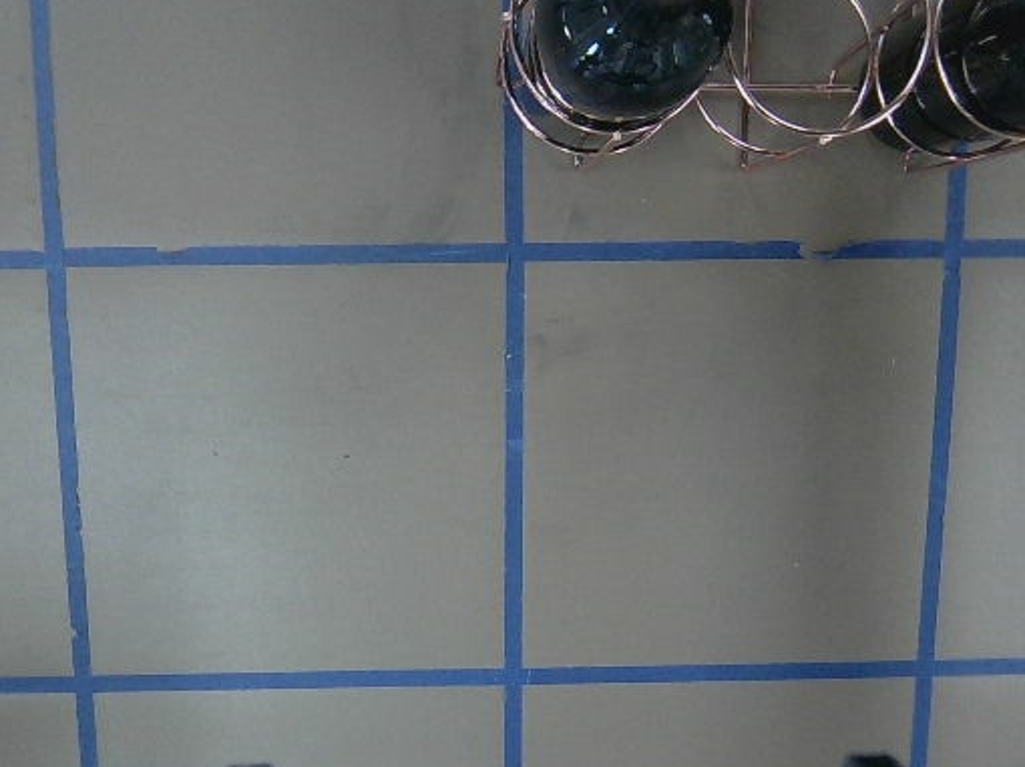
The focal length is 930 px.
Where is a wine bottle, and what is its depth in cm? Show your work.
Position in the image: (632, 29)
Endpoints: (537, 39), (726, 39)
Size in the image = 726 - 537 = 189 px
Physical size ~ 6.6 cm
Depth = focal length * physical size / size in the image = 930 * 6.6 / 189 = 32.5 cm
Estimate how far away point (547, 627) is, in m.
0.53
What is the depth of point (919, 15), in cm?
40.7
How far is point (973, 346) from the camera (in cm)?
51.1
